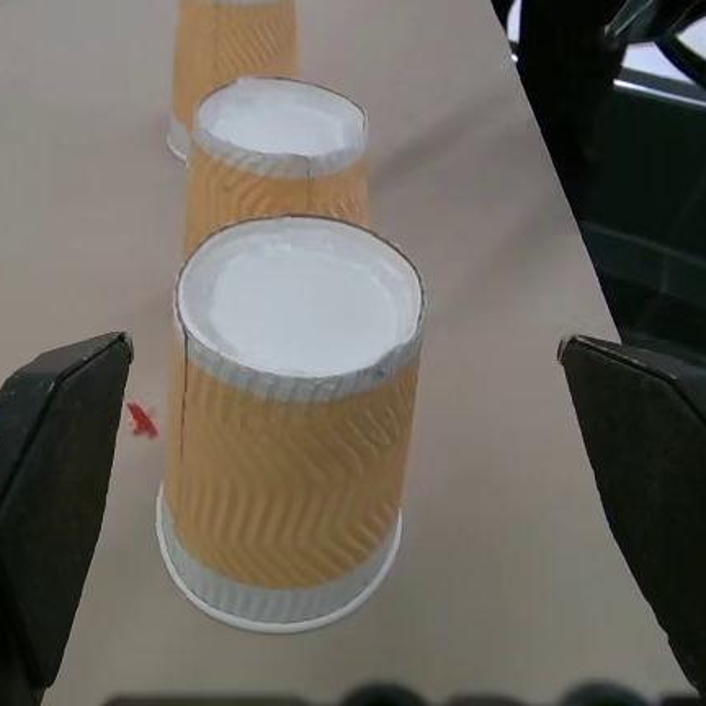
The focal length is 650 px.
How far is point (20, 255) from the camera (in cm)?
27.0
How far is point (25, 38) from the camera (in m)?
0.450
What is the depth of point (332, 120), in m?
0.195
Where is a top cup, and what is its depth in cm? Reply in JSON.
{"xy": [237, 26], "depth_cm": 29.0}
